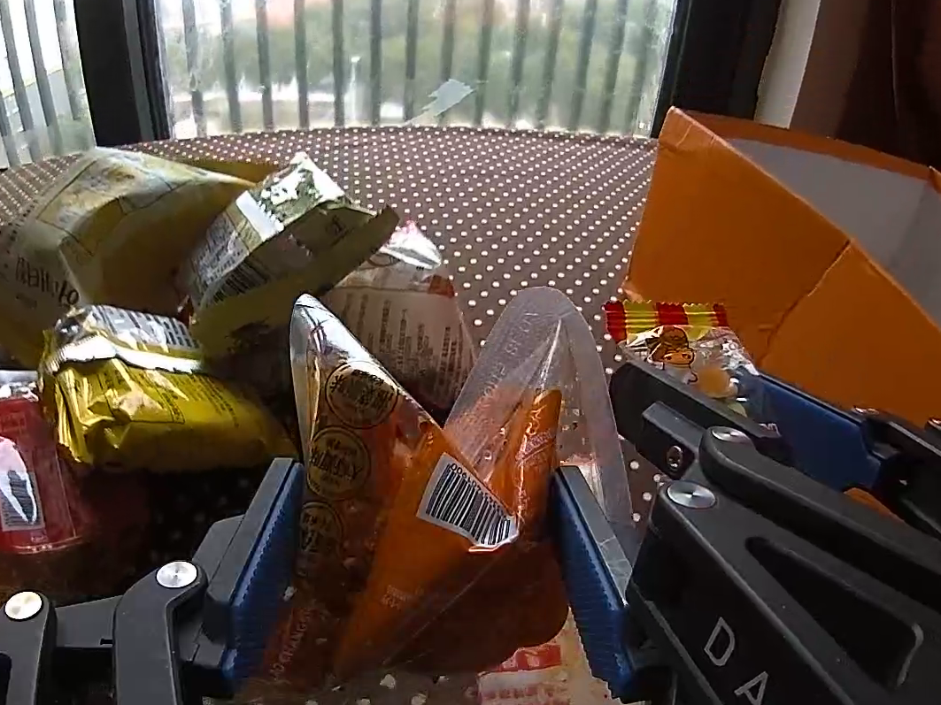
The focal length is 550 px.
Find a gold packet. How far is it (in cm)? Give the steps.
Pixel: (293, 233)
Edges: (189, 319), (344, 192)
Apparent size = sqrt((344 - 189)**2 + (319 - 192)**2) = 200 px
True size ~ 8.4 cm
Distance from the camera = focal length * true size / apparent size = 550 * 8.4 / 200 = 23.1 cm
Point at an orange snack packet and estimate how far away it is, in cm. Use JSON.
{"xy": [416, 544], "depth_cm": 10.2}
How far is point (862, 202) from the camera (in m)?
0.32
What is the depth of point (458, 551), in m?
0.10
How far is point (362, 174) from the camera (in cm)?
41.7
